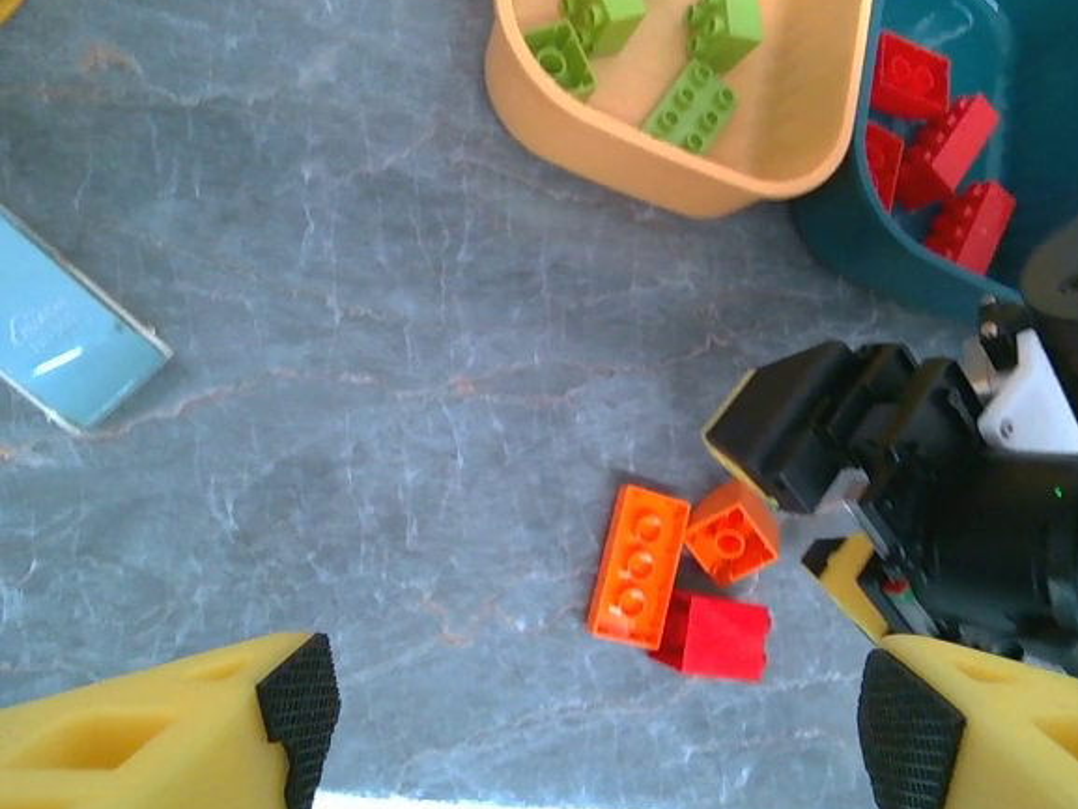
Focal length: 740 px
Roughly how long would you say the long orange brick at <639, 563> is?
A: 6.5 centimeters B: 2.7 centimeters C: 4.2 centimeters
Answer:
A
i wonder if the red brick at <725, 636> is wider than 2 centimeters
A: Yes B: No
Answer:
A
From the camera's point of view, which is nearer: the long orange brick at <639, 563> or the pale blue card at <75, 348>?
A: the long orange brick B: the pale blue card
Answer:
B
